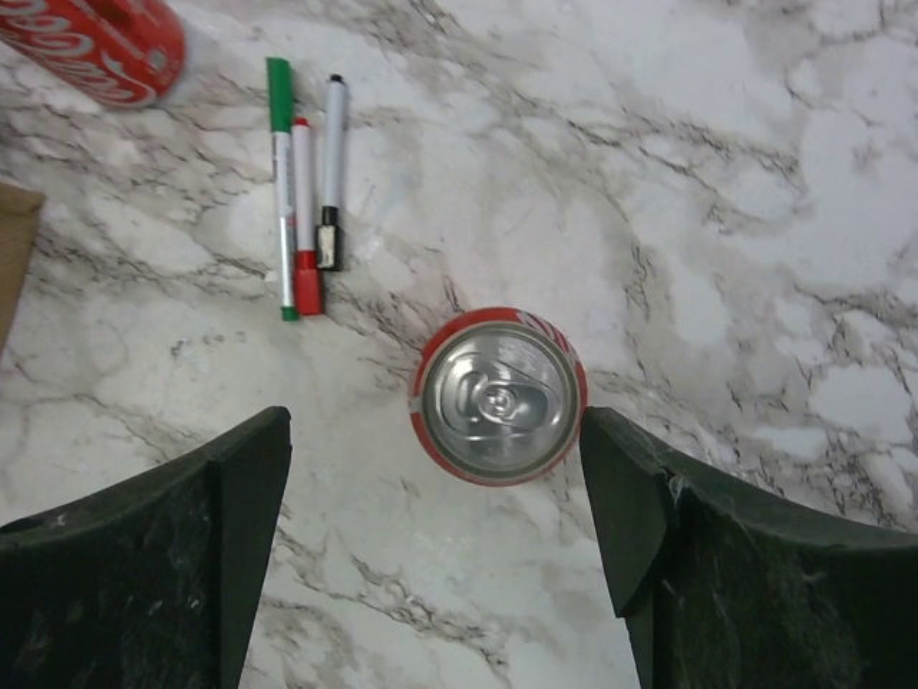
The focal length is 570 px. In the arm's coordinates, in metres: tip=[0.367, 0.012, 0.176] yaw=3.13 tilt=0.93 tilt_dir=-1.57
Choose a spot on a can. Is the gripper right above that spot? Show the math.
Can: pixel (501, 395)
Where the gripper would land: (441, 406)
Offset right in the picture ≈ 0.020 m
Offset up in the picture ≈ 0.003 m
Picture right, in the arm's axes = (cos(yaw), sin(yaw)) = (cos(3.13), sin(3.13)) = (-1.000, 0.012)
Picture up, in the arm's axes = (-sin(yaw), cos(yaw)) = (-0.012, -1.000)
Move = offset right · picture right + offset up · picture up = 0.020 · (-1.000, 0.012) + 0.003 · (-0.012, -1.000) = (-0.020, -0.003) m
New position = tip + move = (0.367, 0.012) + (-0.020, -0.003) = (0.347, 0.009) m
Distance to move = √((-0.020)² + (-0.003)²) = 0.02022 m
Lined up (within 0.02 m)? 0.02022 ≥ 0.02, so no
